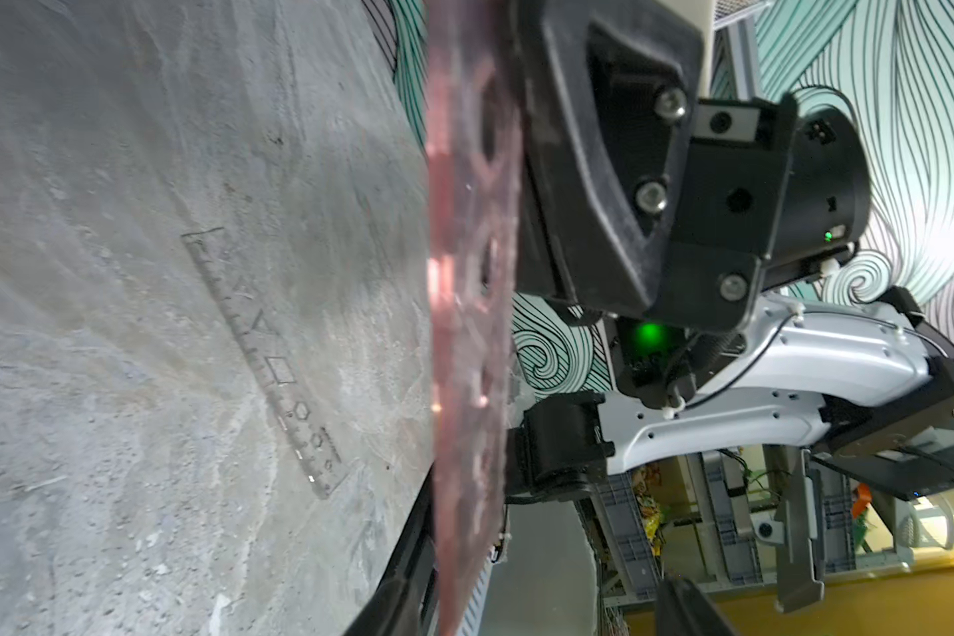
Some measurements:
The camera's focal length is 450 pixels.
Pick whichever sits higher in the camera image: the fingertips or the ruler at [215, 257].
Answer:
The ruler at [215, 257] is higher in the camera image.
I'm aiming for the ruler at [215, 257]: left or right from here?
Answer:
Left for the ruler at [215, 257].
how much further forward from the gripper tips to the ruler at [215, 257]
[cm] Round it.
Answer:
About 18 cm along the axis.
